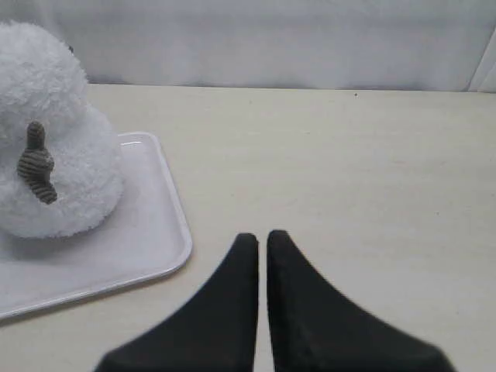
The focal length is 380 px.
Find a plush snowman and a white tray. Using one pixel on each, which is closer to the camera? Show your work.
Plush snowman: pixel (63, 184), depth ~ 31.8 cm
White tray: pixel (142, 243), depth ~ 37.4 cm
Comparison: 31.8 < 37.4
Answer: plush snowman
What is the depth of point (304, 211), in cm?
41.4
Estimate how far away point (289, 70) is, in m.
0.68
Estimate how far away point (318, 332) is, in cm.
6.2
